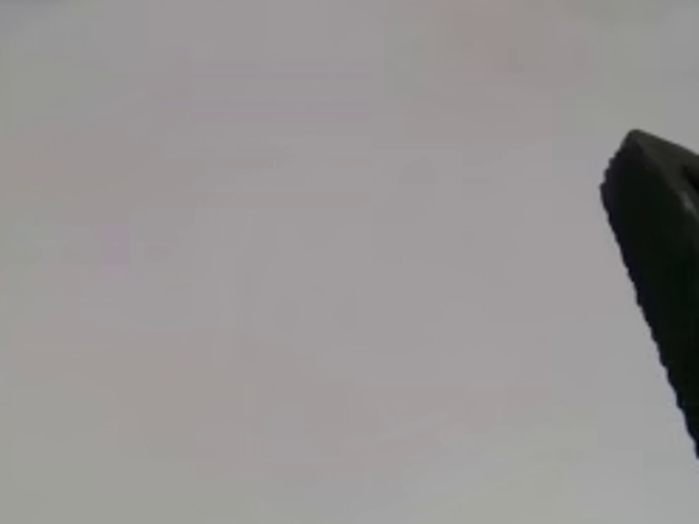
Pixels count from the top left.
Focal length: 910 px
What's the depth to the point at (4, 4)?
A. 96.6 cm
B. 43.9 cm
B.
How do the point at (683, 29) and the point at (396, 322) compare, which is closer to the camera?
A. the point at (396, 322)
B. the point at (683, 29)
A.
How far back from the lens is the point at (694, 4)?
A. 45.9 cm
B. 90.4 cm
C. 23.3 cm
A.
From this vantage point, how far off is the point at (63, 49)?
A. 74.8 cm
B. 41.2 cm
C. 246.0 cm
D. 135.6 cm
B.
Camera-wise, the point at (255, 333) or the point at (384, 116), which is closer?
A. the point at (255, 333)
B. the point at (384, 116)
A.
